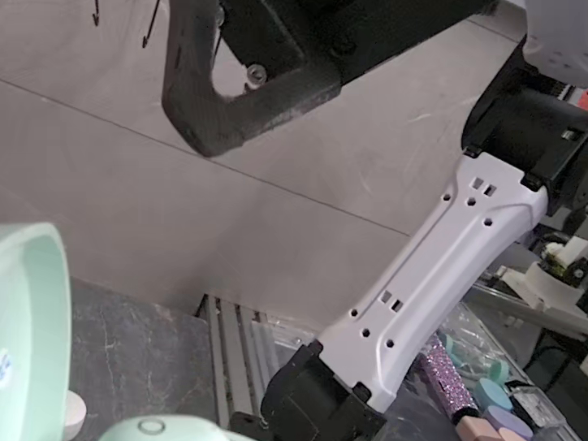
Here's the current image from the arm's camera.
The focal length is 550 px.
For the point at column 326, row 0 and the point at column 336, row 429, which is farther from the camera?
the point at column 336, row 429

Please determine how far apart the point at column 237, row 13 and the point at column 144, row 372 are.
47.6 centimetres

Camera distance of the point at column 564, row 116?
43.5 centimetres

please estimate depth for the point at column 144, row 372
56.1 centimetres

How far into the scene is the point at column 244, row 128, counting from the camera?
12.9 centimetres

